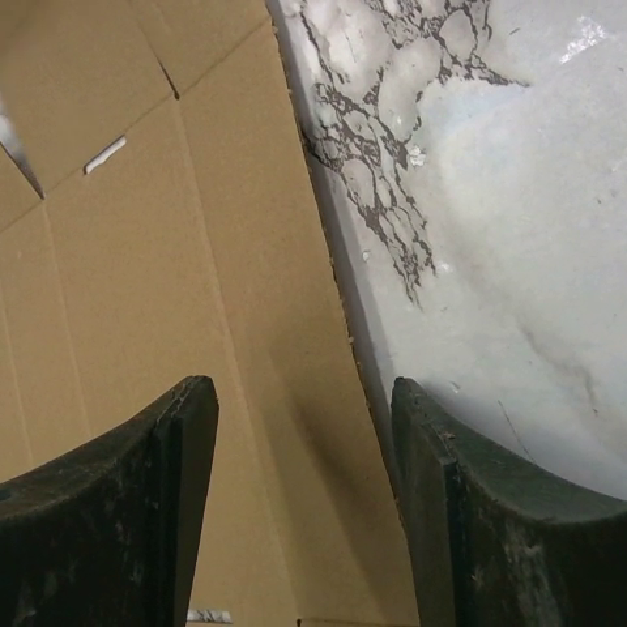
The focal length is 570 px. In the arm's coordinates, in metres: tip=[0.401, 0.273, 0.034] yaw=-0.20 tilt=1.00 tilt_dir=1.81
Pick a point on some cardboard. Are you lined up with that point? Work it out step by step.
Cardboard: at (116, 301)
Spot straight below the gripper: (338, 381)
Error right in the picture ~ -0.102 m
Error up in the picture ~ 0.025 m
Picture right, in the arm's axes = (cos(yaw), sin(yaw)) = (cos(-0.20), sin(-0.20)) = (0.980, -0.199)
Picture up, in the arm's axes = (-sin(yaw), cos(yaw)) = (0.199, 0.980)
Move = error right * picture right + error up * picture up = -0.102 * (0.980, -0.199) + 0.025 * (0.199, 0.980) = (-0.095, 0.045) m
New position = tip + move = (0.401, 0.273) + (-0.095, 0.045) = (0.306, 0.318) m
Length of the move = sqrt((-0.095)**2 + 0.045**2) = 0.105 m
Lined up (within 0.02 m)? 0.105 >= 0.02, so no
